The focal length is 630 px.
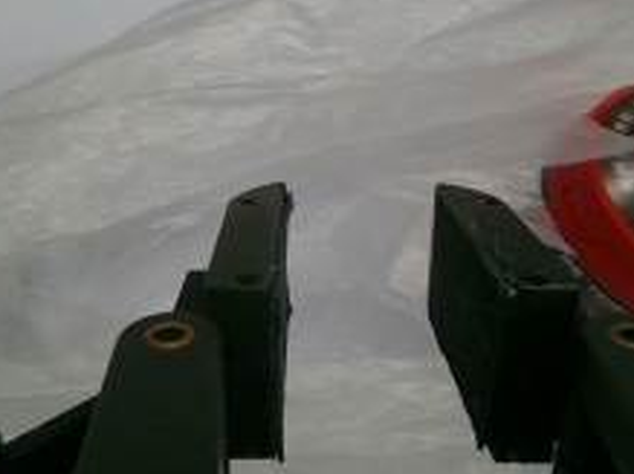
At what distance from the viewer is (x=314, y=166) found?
0.663 feet

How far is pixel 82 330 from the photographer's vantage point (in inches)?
6.78

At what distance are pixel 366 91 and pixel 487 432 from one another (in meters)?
0.151

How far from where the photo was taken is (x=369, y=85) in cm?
21.6

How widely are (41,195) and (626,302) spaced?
161 millimetres

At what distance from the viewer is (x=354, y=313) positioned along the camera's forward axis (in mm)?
189

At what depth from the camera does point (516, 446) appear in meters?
0.084

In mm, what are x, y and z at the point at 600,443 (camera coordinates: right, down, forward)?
(33, 24, 74)

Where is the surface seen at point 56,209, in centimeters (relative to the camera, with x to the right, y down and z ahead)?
(-7.6, -0.8, 18.1)

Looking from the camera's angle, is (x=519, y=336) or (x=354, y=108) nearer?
(x=519, y=336)

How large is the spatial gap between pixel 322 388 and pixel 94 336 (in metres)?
0.066

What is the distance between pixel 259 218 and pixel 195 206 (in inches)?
3.84

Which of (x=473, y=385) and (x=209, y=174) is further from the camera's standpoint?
(x=209, y=174)

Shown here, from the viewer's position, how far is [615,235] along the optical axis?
0.485 ft

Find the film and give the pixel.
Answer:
(120, 154)

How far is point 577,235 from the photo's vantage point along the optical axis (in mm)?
156

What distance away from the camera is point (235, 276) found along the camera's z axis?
0.080 meters

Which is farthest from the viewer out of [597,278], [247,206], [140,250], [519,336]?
[140,250]
